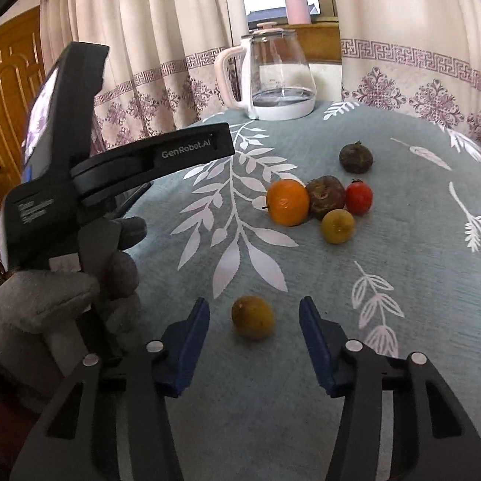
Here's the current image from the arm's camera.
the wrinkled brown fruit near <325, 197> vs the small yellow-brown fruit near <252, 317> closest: small yellow-brown fruit
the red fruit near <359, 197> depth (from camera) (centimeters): 18.3
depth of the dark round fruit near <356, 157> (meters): 0.229
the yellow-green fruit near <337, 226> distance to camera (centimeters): 16.6
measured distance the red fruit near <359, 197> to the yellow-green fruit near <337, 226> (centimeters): 4.3
